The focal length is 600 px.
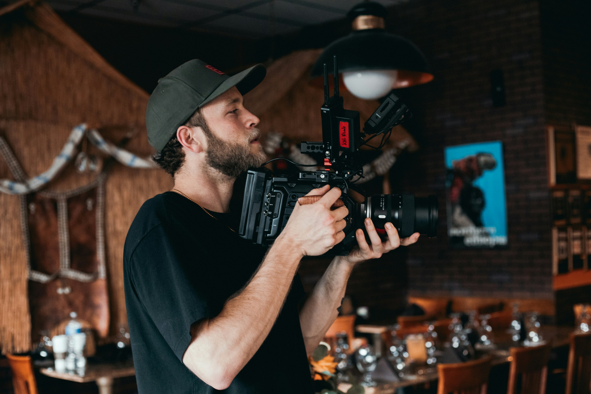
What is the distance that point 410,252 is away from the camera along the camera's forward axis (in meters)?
5.37

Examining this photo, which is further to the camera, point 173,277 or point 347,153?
point 347,153

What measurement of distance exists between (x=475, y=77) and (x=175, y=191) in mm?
4076

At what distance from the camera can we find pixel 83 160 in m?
3.45

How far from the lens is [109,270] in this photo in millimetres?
3590

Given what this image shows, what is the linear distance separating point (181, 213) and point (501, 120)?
4.03 m

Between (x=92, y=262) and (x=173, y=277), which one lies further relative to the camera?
(x=92, y=262)

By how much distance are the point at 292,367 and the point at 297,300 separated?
0.68ft

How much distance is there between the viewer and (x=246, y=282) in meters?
1.11

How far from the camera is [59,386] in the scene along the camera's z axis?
12.0 feet

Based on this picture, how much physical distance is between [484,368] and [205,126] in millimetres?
1795

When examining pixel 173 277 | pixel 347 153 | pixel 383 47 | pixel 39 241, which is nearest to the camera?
pixel 173 277

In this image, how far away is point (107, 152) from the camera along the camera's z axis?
3.47 metres

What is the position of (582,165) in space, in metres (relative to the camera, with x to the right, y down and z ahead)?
(2.26, -0.25, 4.70)

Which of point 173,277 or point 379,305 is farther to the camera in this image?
point 379,305

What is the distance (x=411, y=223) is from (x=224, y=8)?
397 cm

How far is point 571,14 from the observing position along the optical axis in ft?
15.3

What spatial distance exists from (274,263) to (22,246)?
2601 millimetres

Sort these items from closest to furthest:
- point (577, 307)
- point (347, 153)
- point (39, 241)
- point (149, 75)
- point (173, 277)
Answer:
1. point (173, 277)
2. point (347, 153)
3. point (39, 241)
4. point (577, 307)
5. point (149, 75)

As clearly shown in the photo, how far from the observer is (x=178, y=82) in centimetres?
120

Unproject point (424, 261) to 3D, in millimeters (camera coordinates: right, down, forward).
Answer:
(1128, 562, 5234)

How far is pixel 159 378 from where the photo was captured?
3.50ft

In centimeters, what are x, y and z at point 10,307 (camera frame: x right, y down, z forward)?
(-150, 58, 313)
